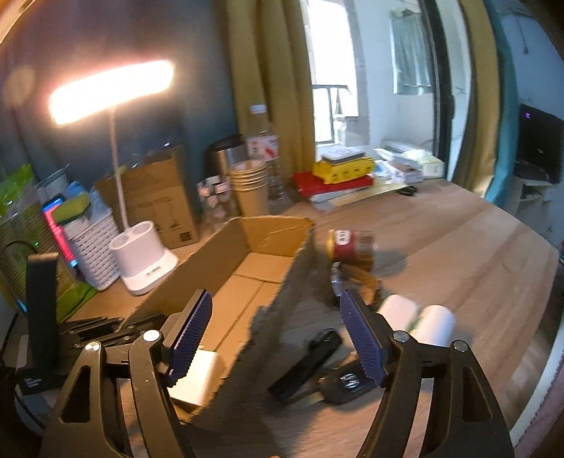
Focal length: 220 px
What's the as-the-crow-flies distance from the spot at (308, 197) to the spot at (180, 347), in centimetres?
45.4 cm
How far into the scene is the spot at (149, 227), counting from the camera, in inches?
13.6 in
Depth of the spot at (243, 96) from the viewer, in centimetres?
40.6 cm
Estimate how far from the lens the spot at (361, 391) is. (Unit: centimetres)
14.6 cm
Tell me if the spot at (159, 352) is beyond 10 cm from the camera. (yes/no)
no
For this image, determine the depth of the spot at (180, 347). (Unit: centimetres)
7.0 cm
